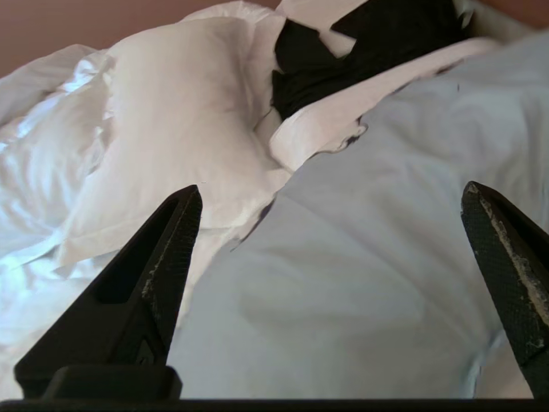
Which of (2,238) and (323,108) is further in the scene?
(2,238)

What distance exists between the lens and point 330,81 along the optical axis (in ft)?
2.704

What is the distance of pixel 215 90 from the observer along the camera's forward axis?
81.4cm

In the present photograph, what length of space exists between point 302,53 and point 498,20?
440 millimetres

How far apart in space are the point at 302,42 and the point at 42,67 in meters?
1.059

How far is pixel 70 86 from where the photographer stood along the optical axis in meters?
1.409

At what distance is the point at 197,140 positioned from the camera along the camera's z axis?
28.58 inches

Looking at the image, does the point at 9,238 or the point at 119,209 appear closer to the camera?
the point at 119,209

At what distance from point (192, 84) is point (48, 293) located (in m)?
0.526

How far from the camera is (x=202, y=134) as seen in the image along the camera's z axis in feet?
2.400

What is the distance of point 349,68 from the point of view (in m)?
0.812

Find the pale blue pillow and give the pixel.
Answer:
(372, 258)

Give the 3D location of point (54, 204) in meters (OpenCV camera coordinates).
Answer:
(-0.485, -0.003, 0.857)

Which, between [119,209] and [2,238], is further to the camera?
[2,238]

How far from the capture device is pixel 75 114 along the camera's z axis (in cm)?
90.3

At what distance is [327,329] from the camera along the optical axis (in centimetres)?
20.4

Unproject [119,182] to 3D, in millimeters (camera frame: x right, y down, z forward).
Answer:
(-291, -45, 725)

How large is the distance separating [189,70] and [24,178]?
1.465ft
